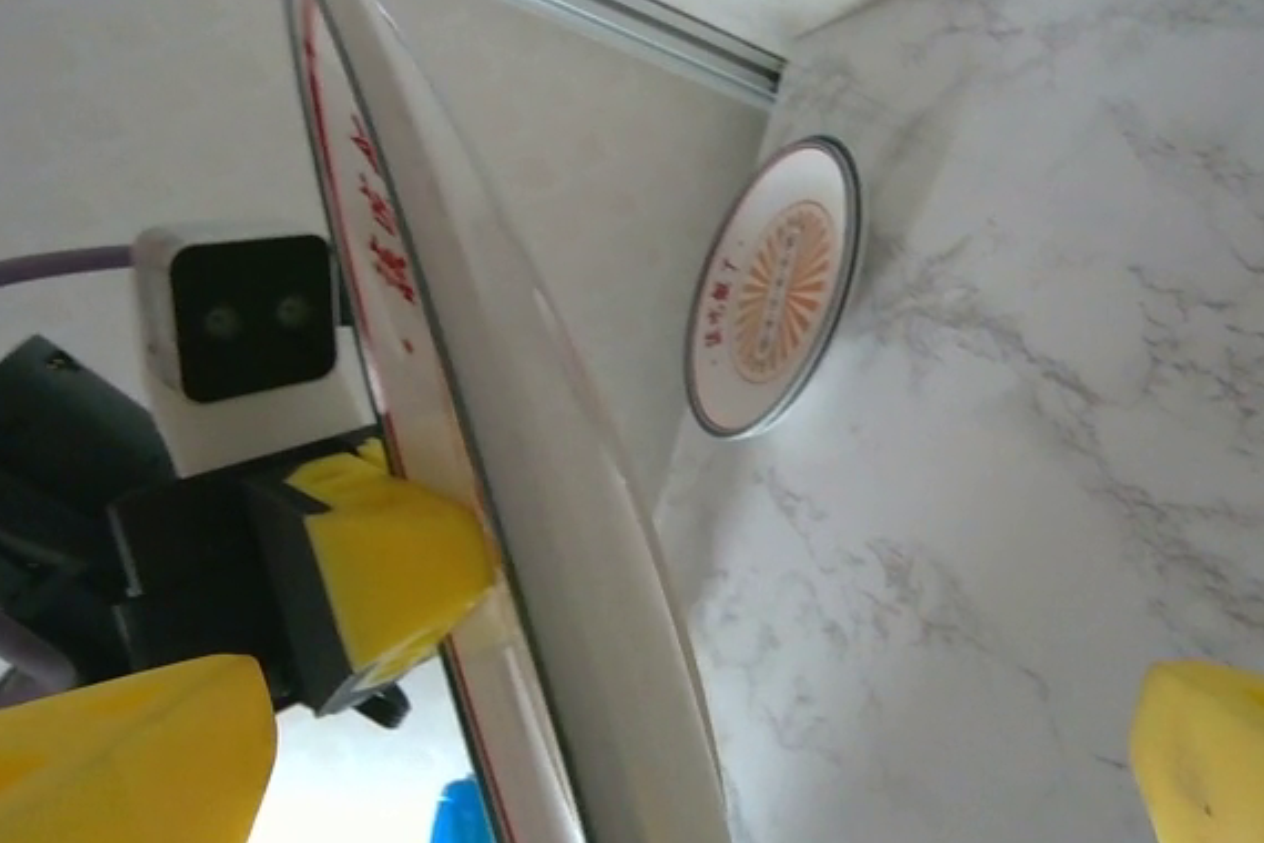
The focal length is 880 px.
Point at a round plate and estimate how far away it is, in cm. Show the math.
Position in the image: (781, 260)
Opposite edges: (721, 435), (826, 138)
Span in pixels = √((826 - 721)² + (435 - 138)²) = 315 px
Real span ≈ 19.6 cm
Depth = focal length · real span / span in pixels = 880 · 19.6 / 315 = 54.8 cm
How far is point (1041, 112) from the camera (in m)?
0.409
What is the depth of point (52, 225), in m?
0.586
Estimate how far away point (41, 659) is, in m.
0.260
